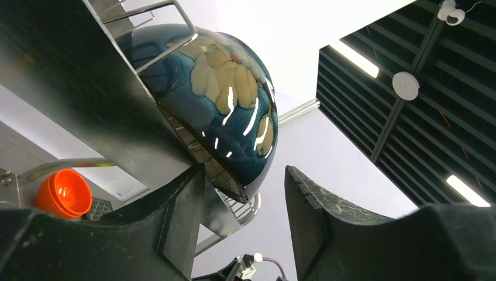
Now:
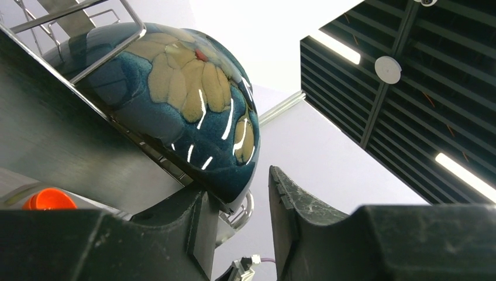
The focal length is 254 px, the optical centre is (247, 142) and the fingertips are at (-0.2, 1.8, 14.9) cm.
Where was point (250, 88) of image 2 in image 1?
[272, 90]
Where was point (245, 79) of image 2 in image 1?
[269, 82]
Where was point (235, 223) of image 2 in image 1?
[241, 219]
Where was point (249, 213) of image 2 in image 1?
[255, 211]
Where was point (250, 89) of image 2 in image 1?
[273, 91]
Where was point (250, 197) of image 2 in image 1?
[258, 196]
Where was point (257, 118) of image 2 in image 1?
[277, 118]
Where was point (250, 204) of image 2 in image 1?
[257, 202]
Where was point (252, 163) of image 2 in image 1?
[269, 157]
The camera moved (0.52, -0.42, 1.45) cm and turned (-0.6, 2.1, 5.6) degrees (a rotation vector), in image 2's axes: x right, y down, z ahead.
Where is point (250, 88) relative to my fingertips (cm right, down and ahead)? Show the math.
In image 1: (272, 90)
Lens distortion: small
Corrected for the turn = (272, 90) rotated by (0.6, -2.1, -5.6) degrees = (257, 86)
Disparity in x = 257 - 250 = 7 px, too small to triangulate
Depth by eye ≈ 13.5 cm
Right of the camera = (x - centre x) · depth / focal length = (250 - 247) · 13.5 / 254 = 0.2 cm
Down from the camera = (y - centre y) · depth / focal length = (88 - 142) · 13.5 / 254 = -2.9 cm
Offset = (right, down, depth) - fingertips = (0.2, -2.9, 13.5) - (-0.2, 1.8, 14.9) = (0.4, -4.7, -1.4) cm
Would closing now pinch that exact spot? no
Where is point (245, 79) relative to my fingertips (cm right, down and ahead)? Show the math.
In image 1: (269, 82)
Lens distortion: small
Corrected for the turn = (269, 82) rotated by (0.6, -2.1, -5.6) degrees = (254, 78)
Disparity in x = 254 - 245 = 9 px, too small to triangulate
Depth by eye ≈ 13.3 cm
Right of the camera = (x - centre x) · depth / focal length = (245 - 247) · 13.3 / 254 = -0.1 cm
Down from the camera = (y - centre y) · depth / focal length = (79 - 142) · 13.3 / 254 = -3.3 cm
Offset = (right, down, depth) - fingertips = (-0.1, -3.3, 13.3) - (-0.2, 1.8, 14.9) = (0.1, -5.1, -1.6) cm
Would closing now pinch that exact spot? no
